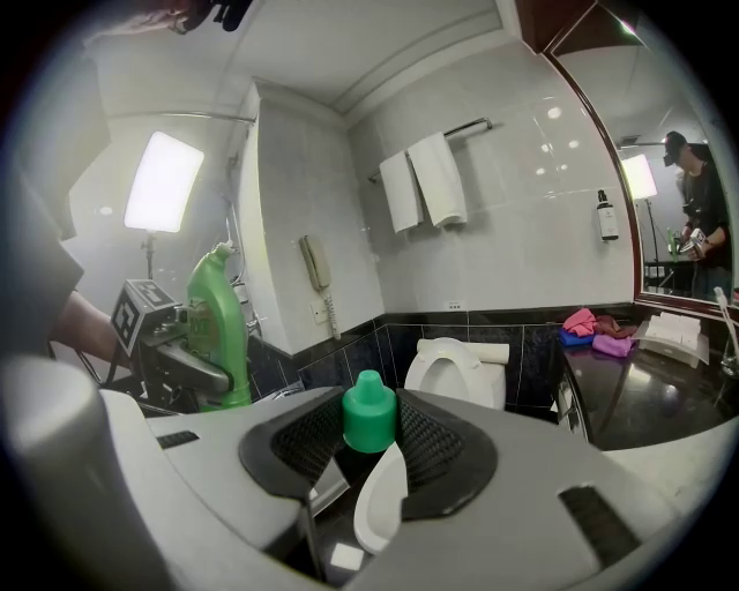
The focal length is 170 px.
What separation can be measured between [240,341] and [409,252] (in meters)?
0.79

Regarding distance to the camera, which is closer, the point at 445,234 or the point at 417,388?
the point at 417,388

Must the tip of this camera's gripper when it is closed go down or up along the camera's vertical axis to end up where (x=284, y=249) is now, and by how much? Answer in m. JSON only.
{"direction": "up", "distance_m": 0.229}

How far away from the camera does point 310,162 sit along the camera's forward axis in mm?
693

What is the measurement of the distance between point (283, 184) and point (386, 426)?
0.83 meters

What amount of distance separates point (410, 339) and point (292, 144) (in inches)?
45.52

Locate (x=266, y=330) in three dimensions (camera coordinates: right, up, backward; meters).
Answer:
(-0.518, -0.165, -0.763)

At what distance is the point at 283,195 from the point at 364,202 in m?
0.48

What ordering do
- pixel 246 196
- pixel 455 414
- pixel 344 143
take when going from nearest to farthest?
pixel 455 414, pixel 246 196, pixel 344 143

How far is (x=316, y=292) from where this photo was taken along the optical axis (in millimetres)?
695

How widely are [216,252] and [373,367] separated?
2.896ft

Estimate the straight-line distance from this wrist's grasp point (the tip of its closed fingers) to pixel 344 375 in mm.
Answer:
736

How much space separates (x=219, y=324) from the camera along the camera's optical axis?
15.2 cm

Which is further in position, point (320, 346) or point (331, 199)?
point (331, 199)

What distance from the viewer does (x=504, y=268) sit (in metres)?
0.58

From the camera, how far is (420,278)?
0.82 meters

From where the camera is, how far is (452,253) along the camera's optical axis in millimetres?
703

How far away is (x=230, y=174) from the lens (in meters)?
0.79

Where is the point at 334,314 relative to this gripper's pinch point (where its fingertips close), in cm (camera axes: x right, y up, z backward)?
(-14.9, -1.9, -58.4)

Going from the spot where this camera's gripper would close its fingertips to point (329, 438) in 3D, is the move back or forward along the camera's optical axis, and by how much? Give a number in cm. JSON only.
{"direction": "back", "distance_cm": 2.6}

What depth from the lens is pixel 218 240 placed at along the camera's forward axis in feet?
2.56

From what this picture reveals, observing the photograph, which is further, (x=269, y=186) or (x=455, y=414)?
(x=269, y=186)

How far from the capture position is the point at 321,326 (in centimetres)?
69.8

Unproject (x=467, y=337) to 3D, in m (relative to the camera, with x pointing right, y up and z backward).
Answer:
(0.428, -0.186, -0.730)

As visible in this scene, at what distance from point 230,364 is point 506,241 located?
825 millimetres

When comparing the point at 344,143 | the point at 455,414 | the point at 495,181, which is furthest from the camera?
the point at 344,143

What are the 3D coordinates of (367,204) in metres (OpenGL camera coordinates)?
(-0.030, 0.522, -0.925)
